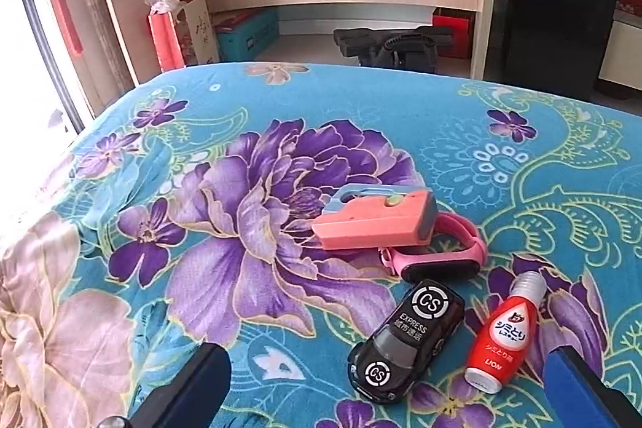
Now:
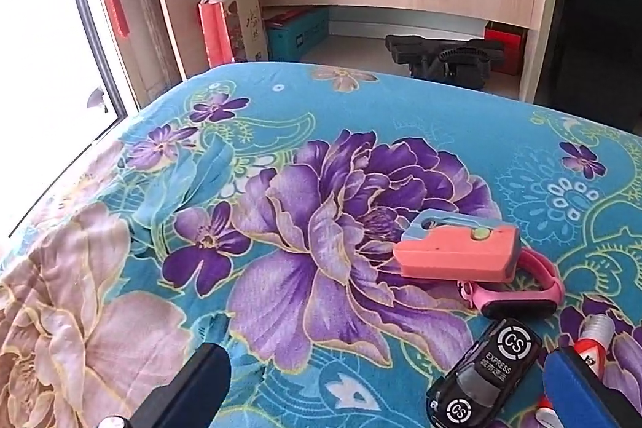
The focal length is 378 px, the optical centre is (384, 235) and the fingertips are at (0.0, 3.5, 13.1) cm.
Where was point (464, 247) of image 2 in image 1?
[377, 214]
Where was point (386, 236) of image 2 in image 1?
[311, 214]
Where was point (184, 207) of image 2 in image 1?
[127, 207]
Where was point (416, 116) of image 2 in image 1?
[343, 100]
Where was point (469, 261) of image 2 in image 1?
[382, 227]
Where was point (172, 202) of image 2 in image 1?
[117, 203]
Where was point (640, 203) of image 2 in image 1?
[574, 161]
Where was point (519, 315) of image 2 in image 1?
[439, 277]
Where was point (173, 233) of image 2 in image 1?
[117, 232]
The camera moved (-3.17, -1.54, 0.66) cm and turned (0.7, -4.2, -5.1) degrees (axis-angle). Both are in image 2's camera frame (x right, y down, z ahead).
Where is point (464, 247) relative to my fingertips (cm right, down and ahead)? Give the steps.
Match in image 1: (377, 214)
Lens distortion: small
Without the rotation = (377, 214) rotated by (-0.7, 4.2, 5.1) degrees = (406, 219)
Shift in x = 406 - 464 = -58 px
Pixels from centre = 406 - 384 = 22 px
Depth = (focal length * move right - pixels from centre * move ahead) / shift = (378 * (-3.17) - 22 * 0.66) / (-58) = (-1198.26 - 14.52) / (-58) = -1212.78 / (-58) = 20.9 cm
Right of the camera = (x - centre x) * depth / focal length = (464 - 384) * 20.9 / 378 = 4.4 cm
Down from the camera = (y - centre y) * depth / focal length = (247 - 235) * 20.9 / 378 = 0.7 cm
Offset = (right, down, depth) - fingertips = (4.4, 0.7, 20.9) - (0.0, 3.5, 13.1) = (4.4, -2.8, 7.8) cm
Is that point where the fingertips would close? no
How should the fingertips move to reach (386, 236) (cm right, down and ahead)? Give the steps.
Match in image 1: (311, 214)
Lens distortion: small
Without the rotation = (311, 214) rotated by (-0.7, 4.2, 5.1) degrees = (341, 214)
Shift in x = 341 - 386 = -45 px
Pixels from centre = 341 - 384 = -43 px
Depth = (focal length * move right - pixels from centre * move ahead) / shift = (378 * (-3.17) - (-43) * 0.66) / (-45) = (-1198.26 - (-28.38)) / (-45) = -1169.88 / (-45) = 26.0 cm
Right of the camera = (x - centre x) * depth / focal length = (386 - 384) * 26.0 / 378 = 0.1 cm
Down from the camera = (y - centre y) * depth / focal length = (236 - 235) * 26.0 / 378 = 0.1 cm
Offset = (right, down, depth) - fingertips = (0.1, 0.1, 26.0) - (0.0, 3.5, 13.1) = (0.1, -3.4, 12.9) cm
Is that point where the fingertips would close? no
